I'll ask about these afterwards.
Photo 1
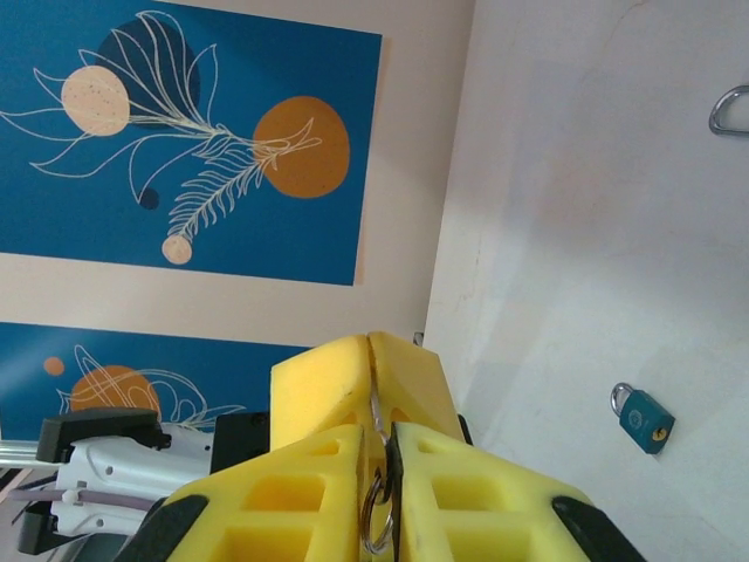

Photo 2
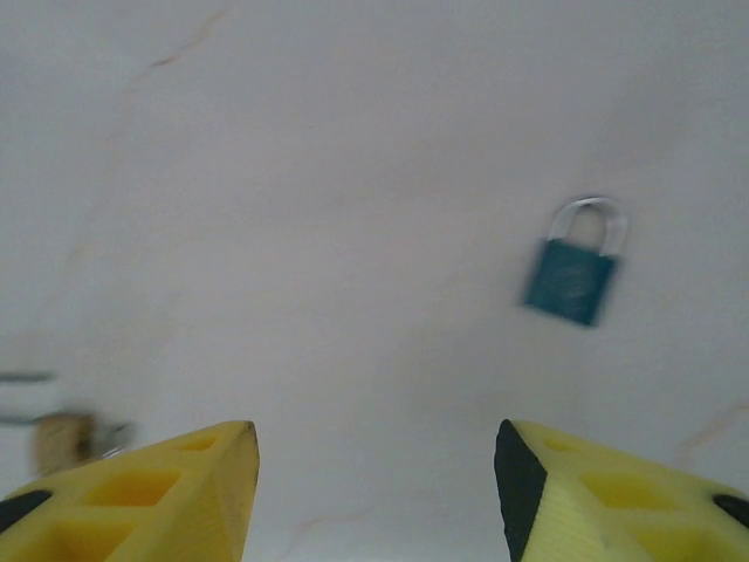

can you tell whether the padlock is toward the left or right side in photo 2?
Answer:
right
